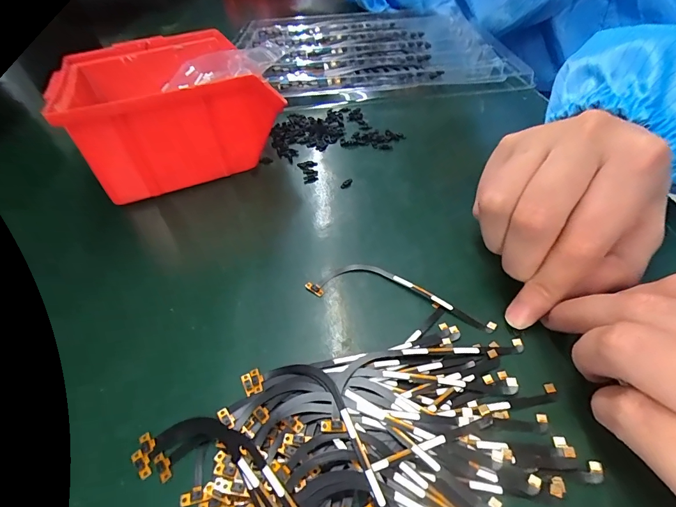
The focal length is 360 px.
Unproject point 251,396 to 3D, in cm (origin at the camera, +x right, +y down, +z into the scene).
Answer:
(-3.5, 5.7, 14.5)

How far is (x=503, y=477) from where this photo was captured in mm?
118

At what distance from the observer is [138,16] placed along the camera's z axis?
28.09 inches

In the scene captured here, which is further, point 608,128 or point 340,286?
point 340,286

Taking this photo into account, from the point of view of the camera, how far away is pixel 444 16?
0.451 m

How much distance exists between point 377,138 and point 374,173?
0.153 feet

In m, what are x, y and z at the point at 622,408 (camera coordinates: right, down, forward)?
(0.080, 0.043, 0.101)

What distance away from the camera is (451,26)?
0.435 meters

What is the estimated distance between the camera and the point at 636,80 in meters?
0.184

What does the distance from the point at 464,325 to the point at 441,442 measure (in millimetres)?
53

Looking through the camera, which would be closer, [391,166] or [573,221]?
[573,221]

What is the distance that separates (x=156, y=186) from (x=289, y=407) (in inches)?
6.97

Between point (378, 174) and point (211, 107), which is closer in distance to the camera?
point (211, 107)

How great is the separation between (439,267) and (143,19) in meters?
0.836

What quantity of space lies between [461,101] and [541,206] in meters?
0.225

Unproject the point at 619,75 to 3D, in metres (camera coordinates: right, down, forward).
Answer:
(0.146, -0.093, 0.187)

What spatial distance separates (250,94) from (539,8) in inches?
17.76

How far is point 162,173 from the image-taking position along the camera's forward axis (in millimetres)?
235

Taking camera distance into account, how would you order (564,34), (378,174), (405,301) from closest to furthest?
(405,301), (378,174), (564,34)

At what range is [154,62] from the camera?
0.292 m

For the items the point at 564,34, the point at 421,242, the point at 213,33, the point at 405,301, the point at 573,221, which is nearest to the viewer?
the point at 573,221

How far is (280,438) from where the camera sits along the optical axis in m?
0.130

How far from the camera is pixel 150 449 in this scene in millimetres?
134
